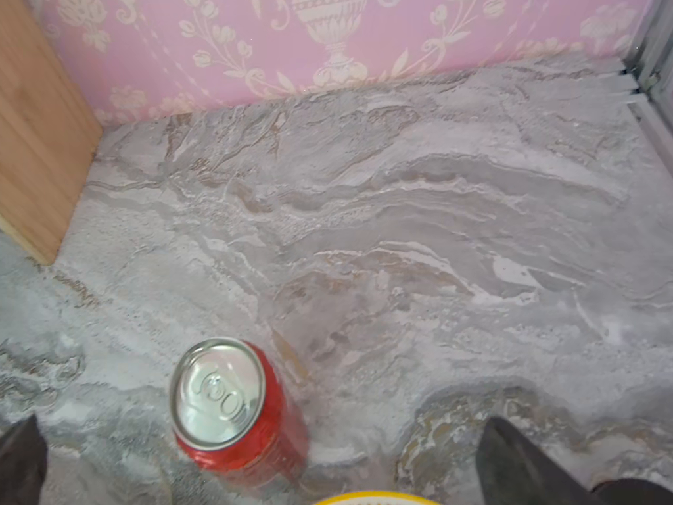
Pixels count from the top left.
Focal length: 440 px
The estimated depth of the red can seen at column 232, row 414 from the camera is 23.3 cm.
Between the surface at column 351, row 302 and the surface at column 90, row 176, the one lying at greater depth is the surface at column 90, row 176.
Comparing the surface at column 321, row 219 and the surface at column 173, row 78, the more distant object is the surface at column 173, row 78.
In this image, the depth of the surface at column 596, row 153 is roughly 44.2 cm.
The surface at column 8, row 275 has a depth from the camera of 42.8 cm.
